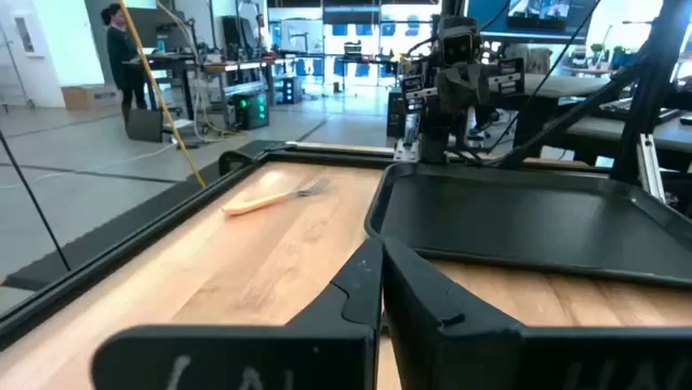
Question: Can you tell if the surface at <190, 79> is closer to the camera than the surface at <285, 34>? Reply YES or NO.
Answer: YES

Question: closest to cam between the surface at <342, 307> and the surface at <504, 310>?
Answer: The surface at <342, 307>

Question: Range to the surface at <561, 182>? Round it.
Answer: 66 centimetres

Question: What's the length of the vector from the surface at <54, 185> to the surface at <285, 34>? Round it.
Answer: 371 centimetres

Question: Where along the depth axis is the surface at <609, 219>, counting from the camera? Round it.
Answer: 54 centimetres

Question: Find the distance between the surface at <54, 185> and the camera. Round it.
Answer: 286 centimetres

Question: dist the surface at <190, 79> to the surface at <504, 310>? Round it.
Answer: 503 centimetres

